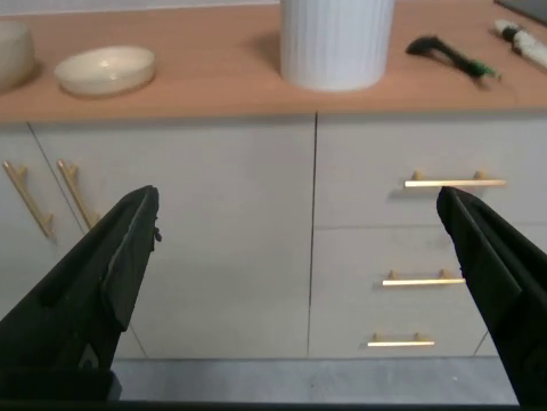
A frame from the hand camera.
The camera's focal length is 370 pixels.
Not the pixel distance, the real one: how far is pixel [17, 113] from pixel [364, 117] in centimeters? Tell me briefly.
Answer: Straight line: 42.6 cm.
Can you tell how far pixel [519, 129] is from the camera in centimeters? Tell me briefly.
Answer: Approximately 48.6 cm.
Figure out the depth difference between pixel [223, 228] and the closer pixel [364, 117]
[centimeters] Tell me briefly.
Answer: By about 12.8 cm.
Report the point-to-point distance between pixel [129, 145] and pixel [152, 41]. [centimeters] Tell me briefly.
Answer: Somewhere around 27.4 cm.
